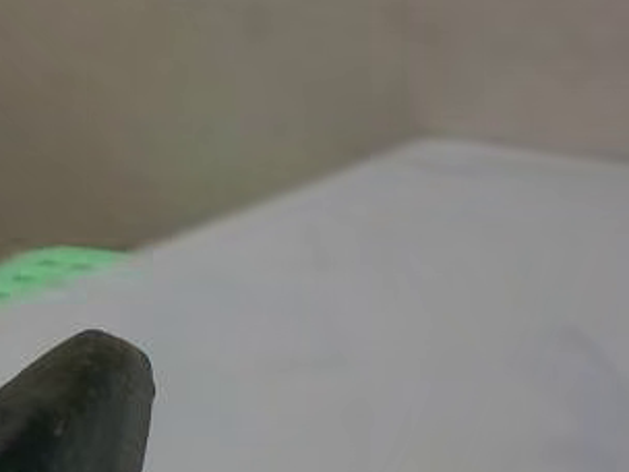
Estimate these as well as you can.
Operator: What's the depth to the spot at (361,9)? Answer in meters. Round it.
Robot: 0.81 m.
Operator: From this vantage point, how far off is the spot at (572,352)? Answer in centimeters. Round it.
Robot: 34 cm.
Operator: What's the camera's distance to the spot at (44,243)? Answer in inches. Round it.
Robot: 43 in.
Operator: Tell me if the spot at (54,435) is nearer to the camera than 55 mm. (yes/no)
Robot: No.
